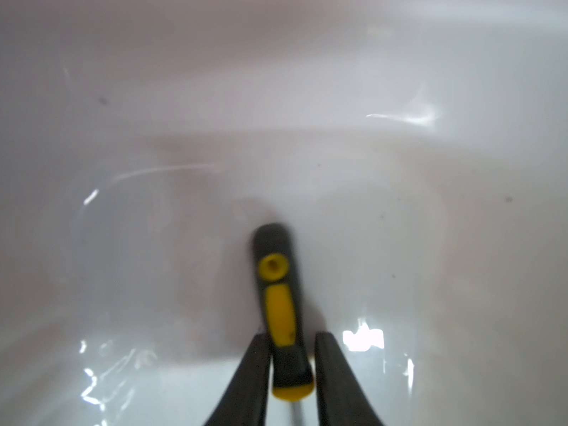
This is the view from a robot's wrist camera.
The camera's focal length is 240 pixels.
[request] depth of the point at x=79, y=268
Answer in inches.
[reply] 3.7 inches
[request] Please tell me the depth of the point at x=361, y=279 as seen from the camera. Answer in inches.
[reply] 3.7 inches
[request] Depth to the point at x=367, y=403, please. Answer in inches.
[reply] 2.4 inches
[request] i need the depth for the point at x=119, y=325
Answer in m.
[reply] 0.098 meters
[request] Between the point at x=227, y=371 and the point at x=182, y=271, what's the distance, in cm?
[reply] 4.4 centimeters
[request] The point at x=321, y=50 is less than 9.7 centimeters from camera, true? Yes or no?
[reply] yes
